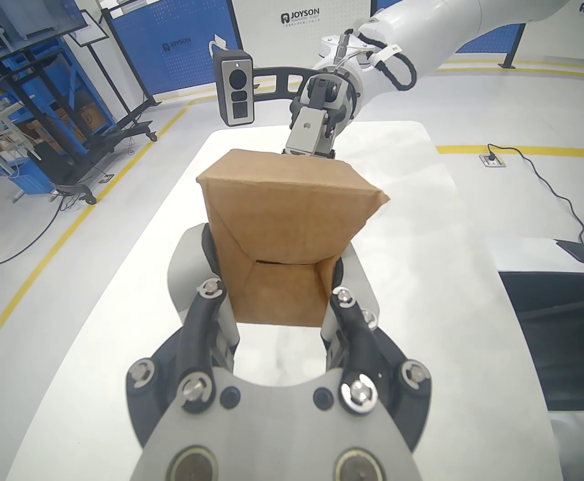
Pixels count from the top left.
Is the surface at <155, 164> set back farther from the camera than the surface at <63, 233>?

Yep.

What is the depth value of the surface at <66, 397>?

About 10.0 inches.

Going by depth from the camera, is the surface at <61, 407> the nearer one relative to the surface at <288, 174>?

Nope.

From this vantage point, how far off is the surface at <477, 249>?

About 12.3 inches.

